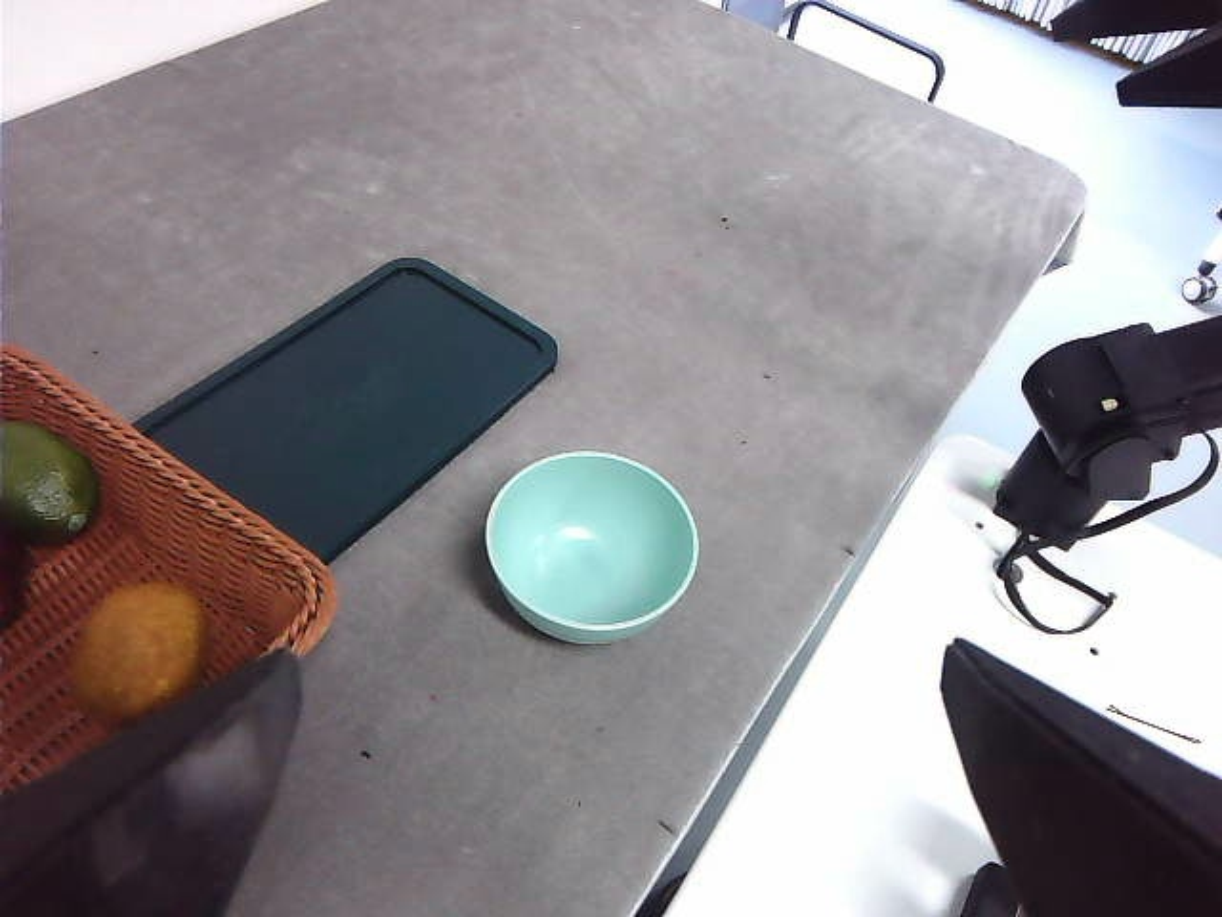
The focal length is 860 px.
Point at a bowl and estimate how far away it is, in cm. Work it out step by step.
Pixel: (592, 533)
Endpoints: (497, 577), (689, 513)
Size in pixels = √((689 - 497)² + (577 - 513)²) = 202 px
Real size ≈ 11.9 cm
Distance = focal length × real size / size in pixels = 860 × 11.9 / 202 = 50.7 cm
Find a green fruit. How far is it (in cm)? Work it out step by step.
Pixel: (48, 482)
Endpoints: (48, 432), (48, 543)
Size in pixels = 543 - 432 = 111 px
Real size ≈ 6.0 cm
Distance = focal length × real size / size in pixels = 860 × 6.0 / 111 = 46.5 cm
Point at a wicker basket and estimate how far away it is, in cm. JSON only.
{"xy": [167, 524], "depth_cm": 47.9}
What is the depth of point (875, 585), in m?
0.563
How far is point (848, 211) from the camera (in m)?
0.828
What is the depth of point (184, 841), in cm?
9.6
